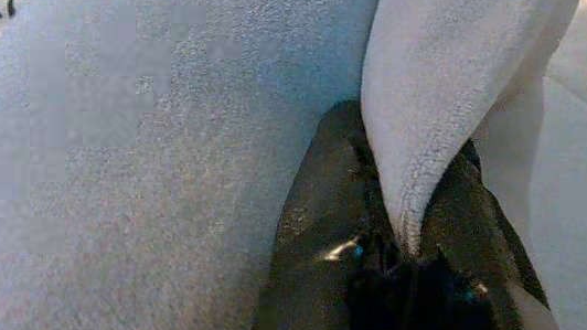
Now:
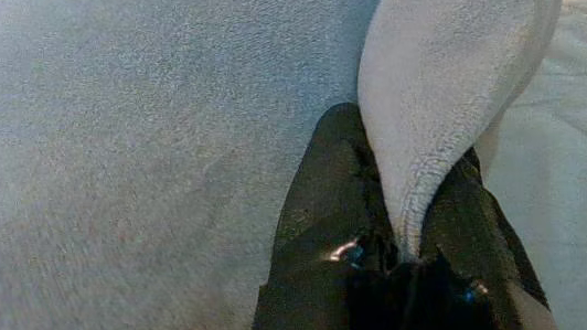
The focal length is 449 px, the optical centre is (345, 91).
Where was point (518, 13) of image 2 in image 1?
moved
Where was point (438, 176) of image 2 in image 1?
moved
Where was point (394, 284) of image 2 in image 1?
on the gripper
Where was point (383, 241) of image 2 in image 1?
on the gripper
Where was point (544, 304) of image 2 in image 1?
on the gripper
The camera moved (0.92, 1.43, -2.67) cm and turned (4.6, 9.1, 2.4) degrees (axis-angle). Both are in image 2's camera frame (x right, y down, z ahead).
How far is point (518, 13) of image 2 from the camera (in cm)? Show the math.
Same point in image 1: it moved, so can't triangulate
Depth by eye ≈ 8.5 cm
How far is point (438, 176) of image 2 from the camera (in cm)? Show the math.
Same point in image 1: it moved, so can't triangulate
Depth by eye ≈ 6.6 cm
